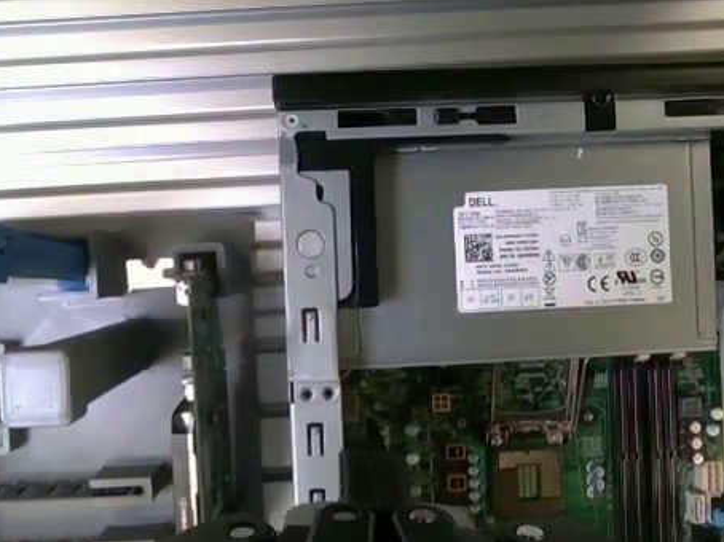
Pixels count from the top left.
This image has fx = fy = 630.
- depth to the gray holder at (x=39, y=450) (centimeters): 36.2
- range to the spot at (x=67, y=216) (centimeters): 36.8
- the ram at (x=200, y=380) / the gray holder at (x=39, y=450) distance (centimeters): 14.1
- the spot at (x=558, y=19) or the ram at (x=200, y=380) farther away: spot at (x=558, y=19)
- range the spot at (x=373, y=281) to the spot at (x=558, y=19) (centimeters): 26.1
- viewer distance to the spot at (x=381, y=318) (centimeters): 22.4
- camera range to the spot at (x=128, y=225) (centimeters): 36.9
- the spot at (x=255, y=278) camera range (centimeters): 37.7
